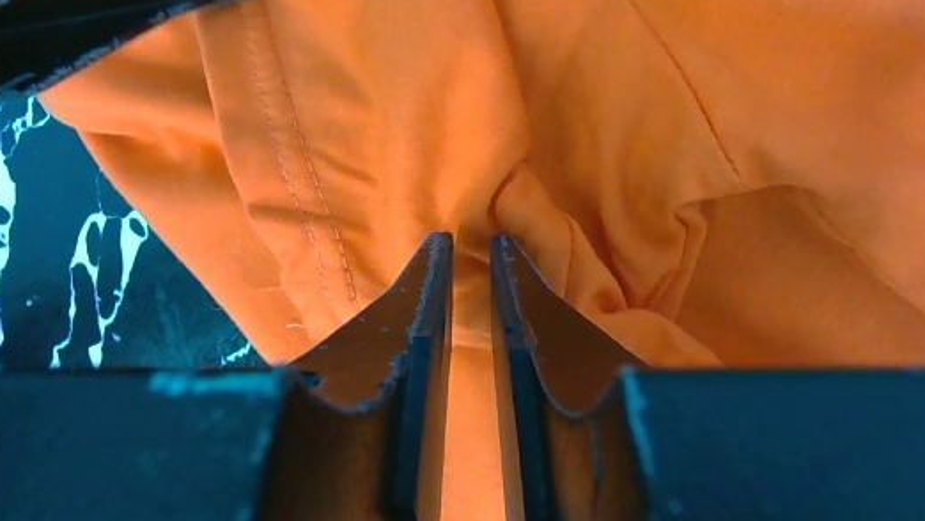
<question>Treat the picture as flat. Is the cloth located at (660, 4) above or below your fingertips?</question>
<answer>above</answer>
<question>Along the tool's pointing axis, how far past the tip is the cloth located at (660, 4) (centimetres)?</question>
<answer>4.2 cm</answer>
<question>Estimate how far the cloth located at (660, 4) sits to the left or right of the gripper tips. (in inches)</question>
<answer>1.6 in right</answer>
